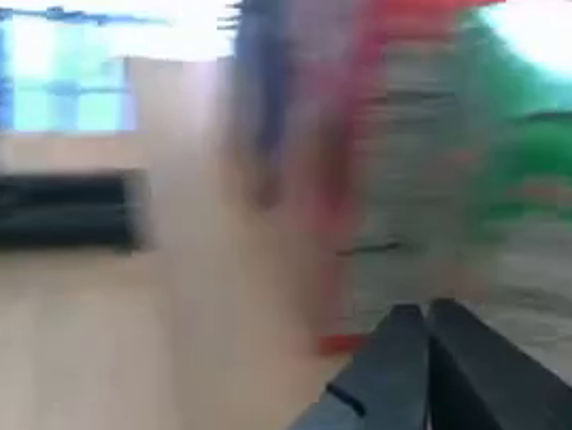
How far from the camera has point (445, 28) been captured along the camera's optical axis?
17.0 centimetres

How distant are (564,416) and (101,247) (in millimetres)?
478

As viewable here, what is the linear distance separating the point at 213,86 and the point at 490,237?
332 mm

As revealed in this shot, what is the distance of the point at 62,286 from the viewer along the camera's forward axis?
1.560 ft

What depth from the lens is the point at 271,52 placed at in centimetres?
25.9

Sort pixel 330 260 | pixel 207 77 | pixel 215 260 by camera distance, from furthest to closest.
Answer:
pixel 207 77
pixel 215 260
pixel 330 260

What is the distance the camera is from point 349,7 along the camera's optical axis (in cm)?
18.3

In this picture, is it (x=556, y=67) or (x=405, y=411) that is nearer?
(x=405, y=411)

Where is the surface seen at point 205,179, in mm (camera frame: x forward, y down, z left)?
(320, -16, 35)

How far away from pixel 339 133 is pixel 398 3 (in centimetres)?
4.2

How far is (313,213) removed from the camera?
0.711ft

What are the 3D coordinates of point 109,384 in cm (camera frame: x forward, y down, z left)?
(40.7, 9.6, 9.8)

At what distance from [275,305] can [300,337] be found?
0.72 inches

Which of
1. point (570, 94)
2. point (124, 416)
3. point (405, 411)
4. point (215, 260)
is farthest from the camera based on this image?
point (124, 416)

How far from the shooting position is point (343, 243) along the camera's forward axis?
0.667ft

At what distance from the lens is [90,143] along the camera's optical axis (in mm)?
622

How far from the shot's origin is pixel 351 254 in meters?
0.205

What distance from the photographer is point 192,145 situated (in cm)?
34.8

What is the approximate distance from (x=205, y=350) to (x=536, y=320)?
13.7 cm

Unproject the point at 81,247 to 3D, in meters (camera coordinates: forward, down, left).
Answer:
(0.513, 0.023, 0.143)

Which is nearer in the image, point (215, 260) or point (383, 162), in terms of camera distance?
point (383, 162)

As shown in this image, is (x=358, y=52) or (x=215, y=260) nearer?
(x=358, y=52)
